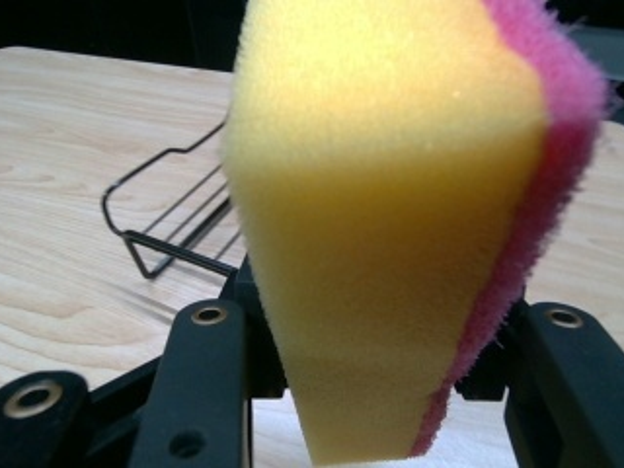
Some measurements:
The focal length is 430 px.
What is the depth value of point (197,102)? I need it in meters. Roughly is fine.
About 0.46 meters
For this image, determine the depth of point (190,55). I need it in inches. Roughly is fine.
About 60 inches
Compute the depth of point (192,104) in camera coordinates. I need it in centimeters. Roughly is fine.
About 45 centimeters
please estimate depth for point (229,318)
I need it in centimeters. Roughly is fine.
About 7 centimeters
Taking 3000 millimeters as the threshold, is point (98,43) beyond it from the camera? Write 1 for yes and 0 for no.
0
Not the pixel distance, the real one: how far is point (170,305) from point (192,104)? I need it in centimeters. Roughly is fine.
About 27 centimeters
